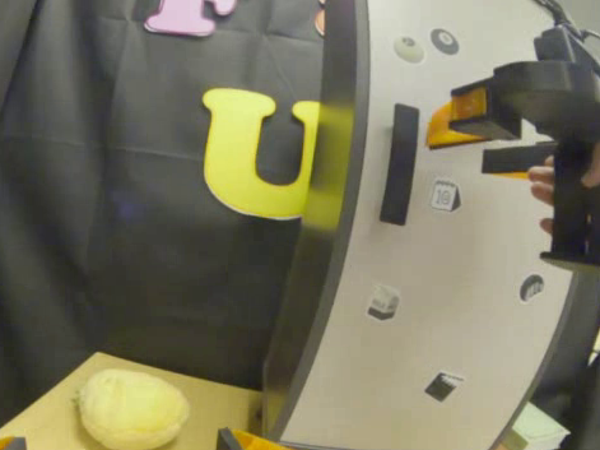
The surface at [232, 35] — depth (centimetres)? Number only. 100.6
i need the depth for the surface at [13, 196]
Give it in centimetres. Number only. 86.6
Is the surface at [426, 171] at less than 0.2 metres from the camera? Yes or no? no
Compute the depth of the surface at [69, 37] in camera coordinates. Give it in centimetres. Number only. 89.4
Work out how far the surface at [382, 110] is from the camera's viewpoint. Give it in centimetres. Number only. 46.0
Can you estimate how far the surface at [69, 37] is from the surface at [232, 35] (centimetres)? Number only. 45.8
